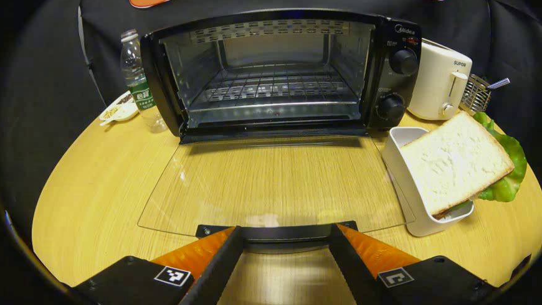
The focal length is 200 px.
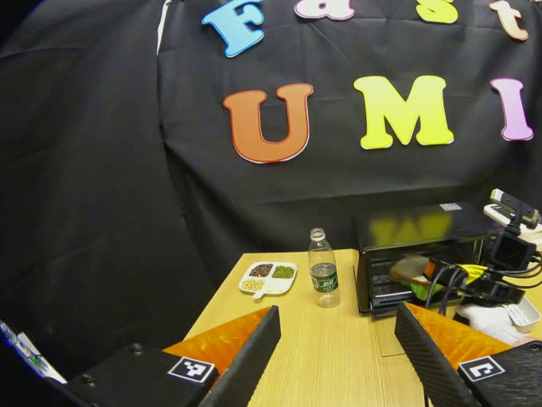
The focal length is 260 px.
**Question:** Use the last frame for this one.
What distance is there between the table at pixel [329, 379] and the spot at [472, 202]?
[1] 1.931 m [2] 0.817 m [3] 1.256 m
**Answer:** 2

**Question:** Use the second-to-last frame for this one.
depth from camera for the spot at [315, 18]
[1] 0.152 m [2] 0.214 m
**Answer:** 1

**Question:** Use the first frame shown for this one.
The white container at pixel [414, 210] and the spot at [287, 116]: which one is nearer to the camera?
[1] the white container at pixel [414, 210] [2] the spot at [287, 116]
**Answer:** 1

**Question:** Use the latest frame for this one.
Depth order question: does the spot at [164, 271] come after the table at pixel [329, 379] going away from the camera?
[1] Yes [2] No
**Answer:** 1

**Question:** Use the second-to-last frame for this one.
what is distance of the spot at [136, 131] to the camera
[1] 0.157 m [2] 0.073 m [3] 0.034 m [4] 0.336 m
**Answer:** 4

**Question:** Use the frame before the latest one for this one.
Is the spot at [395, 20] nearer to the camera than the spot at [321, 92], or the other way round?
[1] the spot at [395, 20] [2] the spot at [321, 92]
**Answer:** 1

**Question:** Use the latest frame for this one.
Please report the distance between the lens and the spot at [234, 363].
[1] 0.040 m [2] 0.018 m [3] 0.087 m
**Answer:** 3

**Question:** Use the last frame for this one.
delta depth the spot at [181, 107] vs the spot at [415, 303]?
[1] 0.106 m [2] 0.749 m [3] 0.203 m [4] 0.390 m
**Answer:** 4

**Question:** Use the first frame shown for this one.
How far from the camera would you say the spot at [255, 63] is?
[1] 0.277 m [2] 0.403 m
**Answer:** 2

